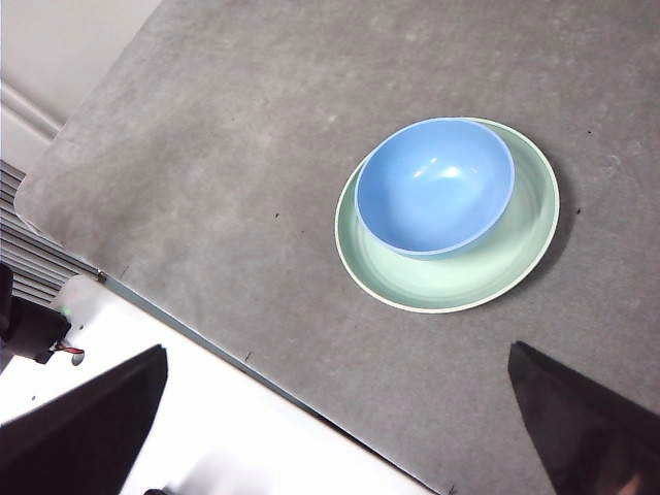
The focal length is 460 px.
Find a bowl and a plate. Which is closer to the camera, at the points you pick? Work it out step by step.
Bowl: pixel (434, 186), depth ≈ 45.7 cm
Plate: pixel (459, 283), depth ≈ 40.7 cm
Comparison: 40.7 < 45.7
Answer: plate
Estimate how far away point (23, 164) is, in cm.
134.3
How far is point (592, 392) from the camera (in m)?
0.092
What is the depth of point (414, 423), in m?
0.377
